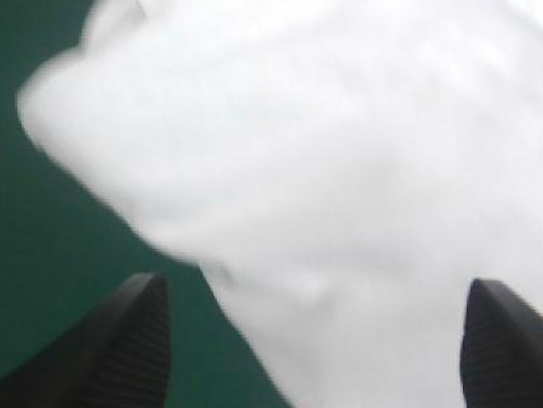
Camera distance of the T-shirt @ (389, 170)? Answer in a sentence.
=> It's roughly 25.1cm from the lens.
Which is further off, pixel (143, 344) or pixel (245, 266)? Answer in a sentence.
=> The farther one is pixel (245, 266).
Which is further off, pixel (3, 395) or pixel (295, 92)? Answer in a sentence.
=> Pixel (295, 92) sits farther back.
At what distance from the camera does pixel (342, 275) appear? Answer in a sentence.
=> I'd say 25.3cm.
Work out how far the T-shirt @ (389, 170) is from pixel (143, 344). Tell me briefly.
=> approx 16.1cm
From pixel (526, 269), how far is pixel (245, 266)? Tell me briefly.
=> Around 10.8cm.
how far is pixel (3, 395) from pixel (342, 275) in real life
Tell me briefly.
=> About 18.0cm.
